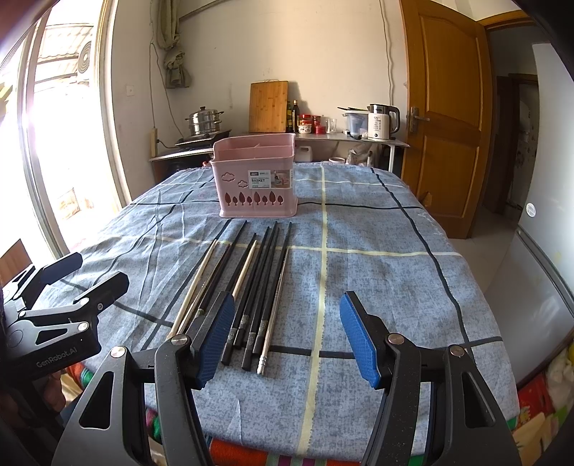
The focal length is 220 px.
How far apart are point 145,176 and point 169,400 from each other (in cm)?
180.4

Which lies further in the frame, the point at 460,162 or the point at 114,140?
the point at 460,162

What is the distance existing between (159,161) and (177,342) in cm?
185.2

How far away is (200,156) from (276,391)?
1.676 metres

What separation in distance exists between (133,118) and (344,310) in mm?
1780

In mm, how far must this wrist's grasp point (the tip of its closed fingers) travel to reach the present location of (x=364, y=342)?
60

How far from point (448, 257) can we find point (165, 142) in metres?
1.977

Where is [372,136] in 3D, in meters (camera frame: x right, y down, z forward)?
(0.536, -0.644, 1.185)

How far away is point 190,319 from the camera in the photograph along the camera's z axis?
0.692 ft

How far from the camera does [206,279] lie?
0.878ft

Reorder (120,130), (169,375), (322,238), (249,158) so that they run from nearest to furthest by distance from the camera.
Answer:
(169,375), (322,238), (249,158), (120,130)

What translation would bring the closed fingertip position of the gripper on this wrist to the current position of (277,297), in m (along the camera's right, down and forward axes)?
(-0.010, 0.025, 0.105)

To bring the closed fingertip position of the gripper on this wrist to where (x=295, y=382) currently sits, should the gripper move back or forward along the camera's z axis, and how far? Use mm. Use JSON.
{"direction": "forward", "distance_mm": 26}

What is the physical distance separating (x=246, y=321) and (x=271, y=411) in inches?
3.78

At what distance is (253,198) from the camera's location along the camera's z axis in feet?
1.282

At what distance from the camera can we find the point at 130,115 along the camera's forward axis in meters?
1.096

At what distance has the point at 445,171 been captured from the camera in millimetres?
1245

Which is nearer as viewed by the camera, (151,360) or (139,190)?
(151,360)

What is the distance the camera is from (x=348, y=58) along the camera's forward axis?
1.223 m

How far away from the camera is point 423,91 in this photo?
38.83 inches

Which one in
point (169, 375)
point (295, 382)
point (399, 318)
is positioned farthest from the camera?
point (399, 318)

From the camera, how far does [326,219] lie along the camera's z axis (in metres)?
0.373

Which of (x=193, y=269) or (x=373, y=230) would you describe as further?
(x=373, y=230)

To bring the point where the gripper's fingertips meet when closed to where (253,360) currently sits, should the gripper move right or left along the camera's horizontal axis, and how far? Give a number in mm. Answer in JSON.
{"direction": "left", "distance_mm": 30}

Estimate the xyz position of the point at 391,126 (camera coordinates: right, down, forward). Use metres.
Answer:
(0.658, -0.711, 1.124)

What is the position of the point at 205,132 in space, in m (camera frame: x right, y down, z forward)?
(-0.592, -0.804, 1.416)

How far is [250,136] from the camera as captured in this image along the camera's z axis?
413 mm
